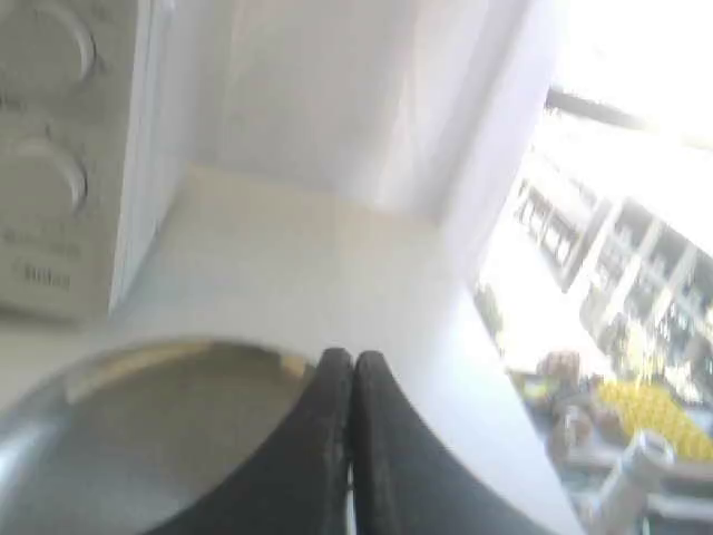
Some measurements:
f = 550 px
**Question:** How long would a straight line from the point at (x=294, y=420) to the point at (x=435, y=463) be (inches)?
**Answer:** Around 0.9in.

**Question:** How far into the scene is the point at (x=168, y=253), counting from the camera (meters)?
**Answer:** It's about 0.514m away.

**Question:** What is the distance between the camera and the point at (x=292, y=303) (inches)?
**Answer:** It's roughly 19.2in from the lens.

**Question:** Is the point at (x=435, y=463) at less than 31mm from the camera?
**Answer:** no

